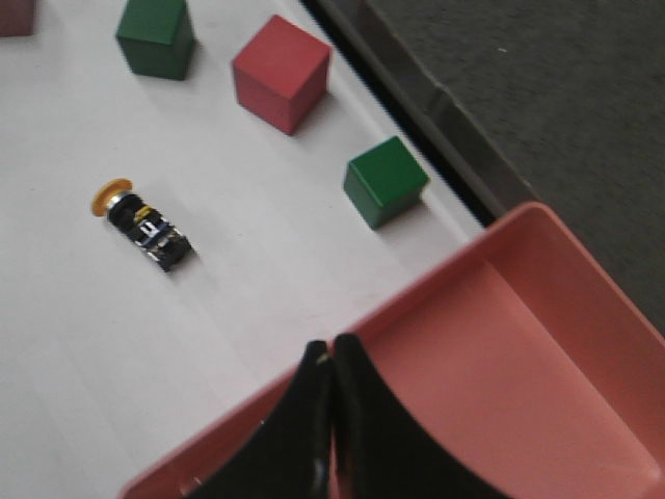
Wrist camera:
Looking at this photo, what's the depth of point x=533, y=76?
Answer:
38.6cm.
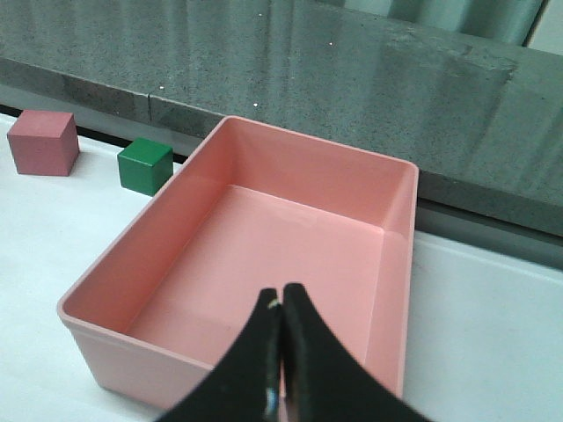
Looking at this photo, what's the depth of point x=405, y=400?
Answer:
38.7cm.
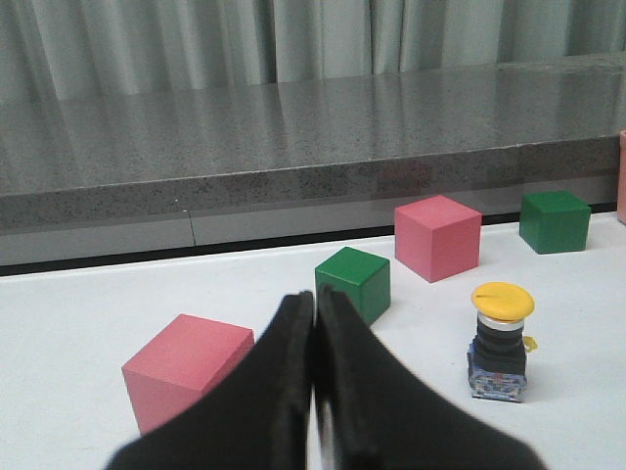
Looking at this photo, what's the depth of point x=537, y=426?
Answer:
31.2cm.
